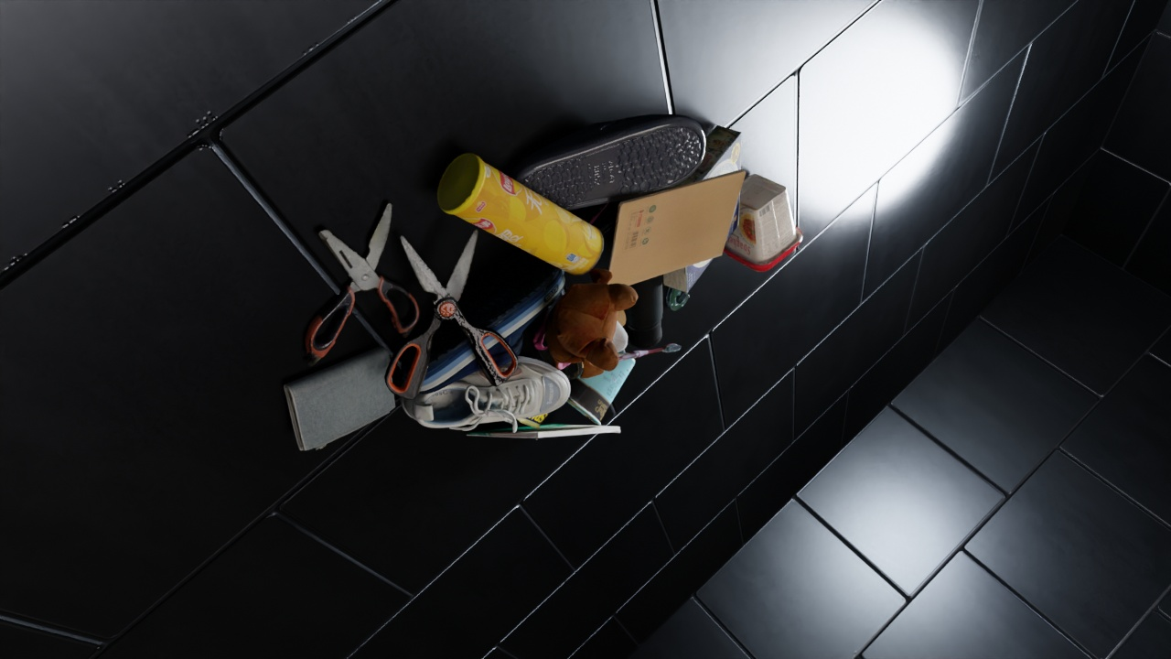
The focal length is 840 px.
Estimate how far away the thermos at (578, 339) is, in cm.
127.4
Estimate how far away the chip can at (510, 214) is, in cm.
99.2
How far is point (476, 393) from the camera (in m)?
1.093
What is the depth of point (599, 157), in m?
1.013
